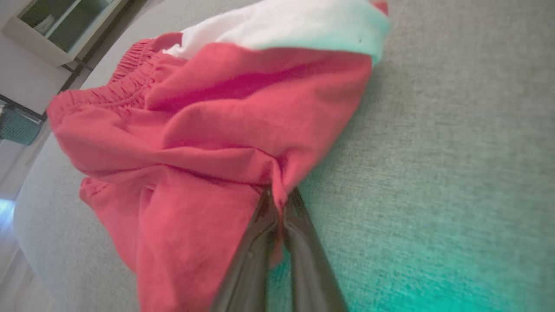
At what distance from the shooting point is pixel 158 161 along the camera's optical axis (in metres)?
0.094

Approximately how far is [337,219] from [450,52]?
8.8 cm

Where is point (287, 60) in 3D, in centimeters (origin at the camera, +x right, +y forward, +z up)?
(0.4, 8.7, 4.6)

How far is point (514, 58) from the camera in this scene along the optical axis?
0.078 metres

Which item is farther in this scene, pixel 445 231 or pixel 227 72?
pixel 227 72

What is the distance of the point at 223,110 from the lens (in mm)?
85

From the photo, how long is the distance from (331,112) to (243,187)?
1.92 inches

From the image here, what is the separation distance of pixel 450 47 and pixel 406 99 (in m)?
0.031

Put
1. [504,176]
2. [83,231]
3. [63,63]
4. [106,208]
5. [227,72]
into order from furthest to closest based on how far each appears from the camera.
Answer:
[63,63] → [83,231] → [106,208] → [227,72] → [504,176]

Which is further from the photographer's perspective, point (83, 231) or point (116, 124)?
point (83, 231)

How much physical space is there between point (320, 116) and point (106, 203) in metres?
0.125

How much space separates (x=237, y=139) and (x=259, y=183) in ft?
0.068

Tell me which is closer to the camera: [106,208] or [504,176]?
[504,176]

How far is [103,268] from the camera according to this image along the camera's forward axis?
0.158 m

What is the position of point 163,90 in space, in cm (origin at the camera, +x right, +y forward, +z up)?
(-5.6, 10.3, 4.0)

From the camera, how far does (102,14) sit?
155.1cm

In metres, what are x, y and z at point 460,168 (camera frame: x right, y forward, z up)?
(0.065, 0.075, 0.002)

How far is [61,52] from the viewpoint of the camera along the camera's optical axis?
1448 millimetres

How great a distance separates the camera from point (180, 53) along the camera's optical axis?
0.114 meters

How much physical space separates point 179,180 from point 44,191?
1.042 feet

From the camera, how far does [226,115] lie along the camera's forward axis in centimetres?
8.5

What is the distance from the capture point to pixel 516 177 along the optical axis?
67 mm

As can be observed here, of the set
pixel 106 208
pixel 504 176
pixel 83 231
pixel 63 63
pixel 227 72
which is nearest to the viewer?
pixel 504 176
